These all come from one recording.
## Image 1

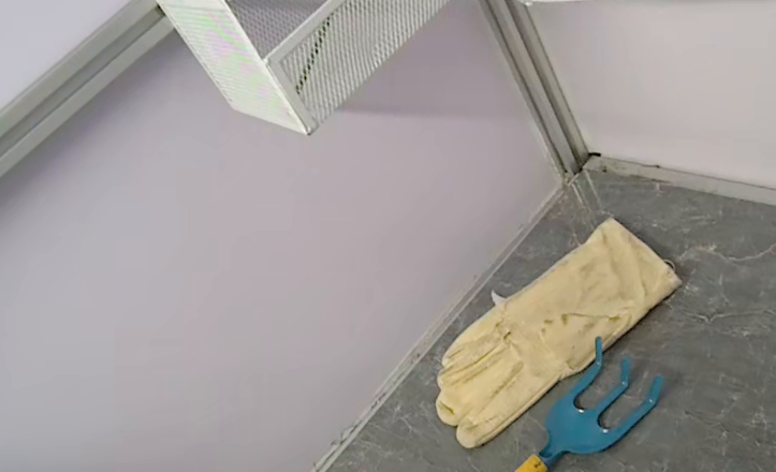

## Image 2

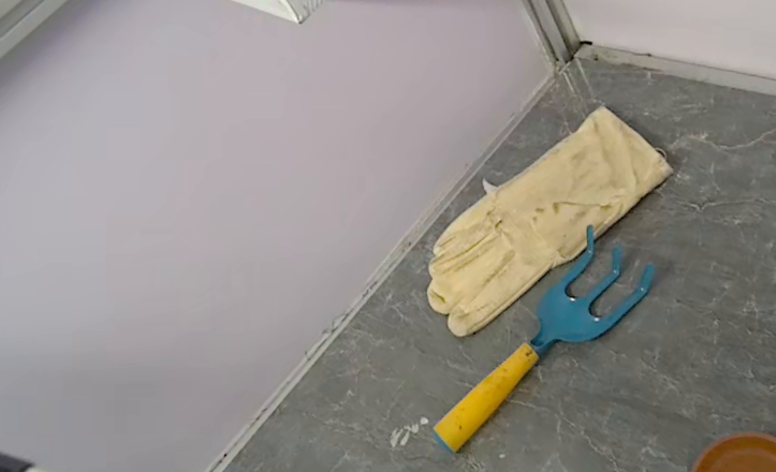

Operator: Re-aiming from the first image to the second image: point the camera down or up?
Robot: down
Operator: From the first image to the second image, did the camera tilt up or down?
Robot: down
